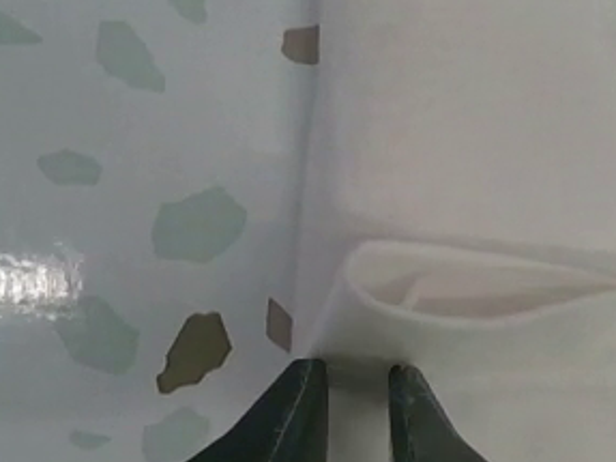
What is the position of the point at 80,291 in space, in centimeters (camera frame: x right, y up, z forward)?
(-4.5, -1.2, 17.5)

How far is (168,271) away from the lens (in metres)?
0.175

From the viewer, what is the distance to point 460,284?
0.169 m

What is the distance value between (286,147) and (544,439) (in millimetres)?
83

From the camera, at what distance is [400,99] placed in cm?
16.3

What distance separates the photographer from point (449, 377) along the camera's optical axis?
6.71 inches

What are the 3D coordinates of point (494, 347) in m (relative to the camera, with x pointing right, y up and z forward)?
(0.039, -0.024, 0.170)

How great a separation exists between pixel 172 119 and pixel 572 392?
0.329 feet

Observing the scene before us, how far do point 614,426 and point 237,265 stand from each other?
0.291 feet

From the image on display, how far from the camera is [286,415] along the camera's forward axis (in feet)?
0.378

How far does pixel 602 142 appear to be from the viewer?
16.9 centimetres

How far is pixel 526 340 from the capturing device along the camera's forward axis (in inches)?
6.70

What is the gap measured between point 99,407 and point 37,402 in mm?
12

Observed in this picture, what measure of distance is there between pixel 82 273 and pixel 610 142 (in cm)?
11.1

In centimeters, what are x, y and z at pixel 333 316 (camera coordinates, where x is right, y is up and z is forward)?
(0.5, -1.7, 16.5)

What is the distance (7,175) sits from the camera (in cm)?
16.8

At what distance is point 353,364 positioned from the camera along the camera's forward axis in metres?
0.169

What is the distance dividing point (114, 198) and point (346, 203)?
0.151 ft
